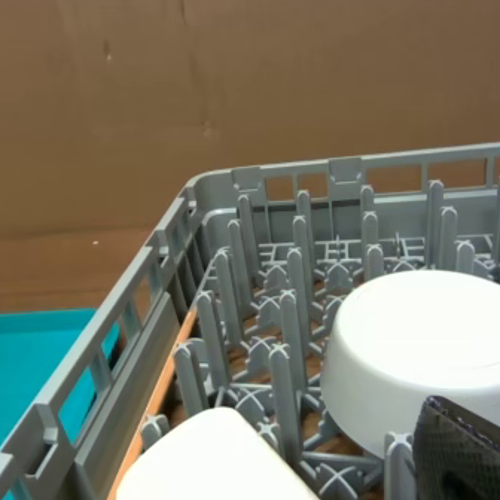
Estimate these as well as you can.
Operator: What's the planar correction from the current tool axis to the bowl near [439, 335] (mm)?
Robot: Move 121mm to the right and 62mm down.
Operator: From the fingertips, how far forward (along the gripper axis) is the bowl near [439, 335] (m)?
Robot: 0.117m forward.
